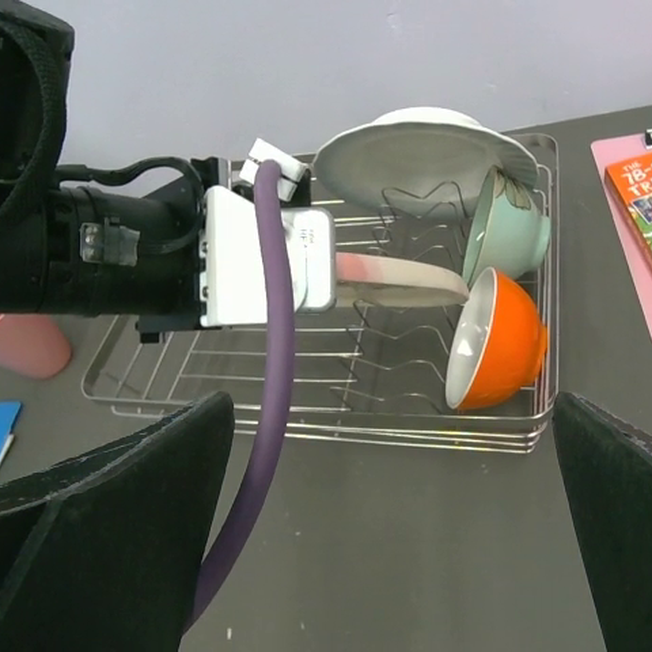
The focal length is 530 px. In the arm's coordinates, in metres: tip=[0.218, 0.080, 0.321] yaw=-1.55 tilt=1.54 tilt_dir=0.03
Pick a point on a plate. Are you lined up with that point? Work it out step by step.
Plate: pixel (408, 162)
Spot straight below the gripper: (492, 612)
Error right in the picture ≈ -0.026 m
Error up in the picture ≈ 0.337 m
Picture right, in the arm's axes = (cos(yaw), sin(yaw)) = (cos(-1.55), sin(-1.55)) = (0.021, -1.000)
Picture up, in the arm's axes = (-sin(yaw), cos(yaw)) = (1.000, 0.021)
Move = error right × picture right + error up × picture up = -0.026 × (0.021, -1.000) + 0.337 × (1.000, 0.021) = (0.336, 0.033) m
Target = tip + move = (0.218, 0.080) + (0.336, 0.033) = (0.554, 0.113) m
Length of the move = √(0.336² + 0.033²) = 0.338 m
Lined up (within 0.02 m)? 0.338 ≥ 0.02, so no
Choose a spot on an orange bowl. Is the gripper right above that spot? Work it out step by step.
Orange bowl: pixel (501, 336)
Spot straight below the gripper: (492, 612)
Error right in the picture ≈ 0.033 m
Error up in the picture ≈ 0.167 m
Picture right, in the arm's axes = (cos(yaw), sin(yaw)) = (cos(-1.55), sin(-1.55)) = (0.021, -1.000)
Picture up, in the arm's axes = (-sin(yaw), cos(yaw)) = (1.000, 0.021)
Move = error right × picture right + error up × picture up = 0.033 × (0.021, -1.000) + 0.167 × (1.000, 0.021) = (0.168, -0.029) m
Target = tip + move = (0.218, 0.080) + (0.168, -0.029) = (0.386, 0.051) m
Length of the move = √(0.168² + (-0.029)²) = 0.170 m
Lined up (within 0.02 m)? 0.170 ≥ 0.02, so no
